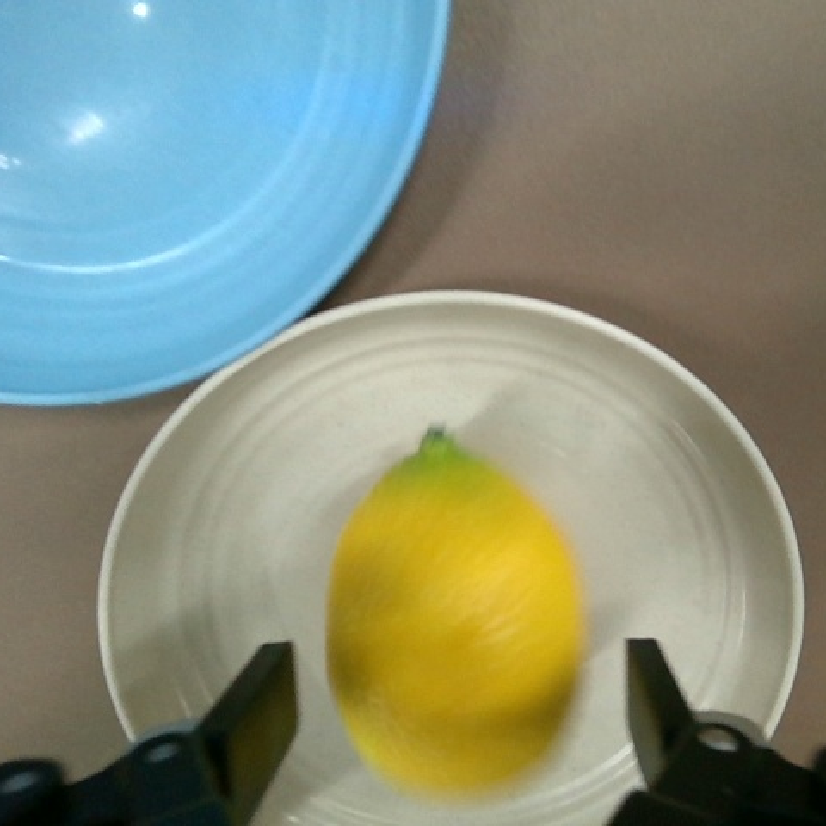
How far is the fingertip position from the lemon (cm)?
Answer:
1.2 cm
